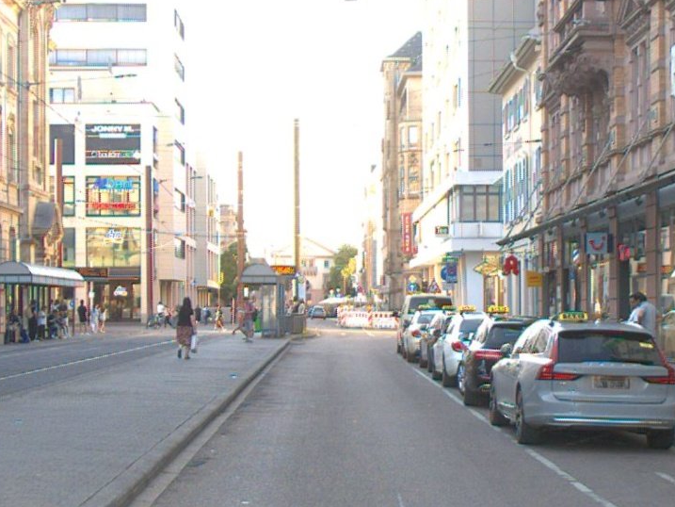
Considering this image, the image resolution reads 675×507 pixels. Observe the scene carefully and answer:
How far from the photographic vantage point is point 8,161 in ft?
263

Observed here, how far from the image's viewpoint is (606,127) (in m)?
40.8

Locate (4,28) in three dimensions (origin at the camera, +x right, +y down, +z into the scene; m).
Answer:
(-17.22, -11.02, 78.99)

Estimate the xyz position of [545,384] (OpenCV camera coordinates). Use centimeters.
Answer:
(242, 145, 1758)

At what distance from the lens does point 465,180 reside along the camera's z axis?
7828cm

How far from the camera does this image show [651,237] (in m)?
33.6

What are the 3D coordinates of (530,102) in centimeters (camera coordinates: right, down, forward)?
(702, -525, 5547)

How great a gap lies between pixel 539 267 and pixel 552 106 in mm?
6680

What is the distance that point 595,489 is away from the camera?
13.6 m

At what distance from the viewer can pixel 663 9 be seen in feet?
110

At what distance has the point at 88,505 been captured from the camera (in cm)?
1080

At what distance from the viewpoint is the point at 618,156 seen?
37664 millimetres

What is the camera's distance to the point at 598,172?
41906 mm
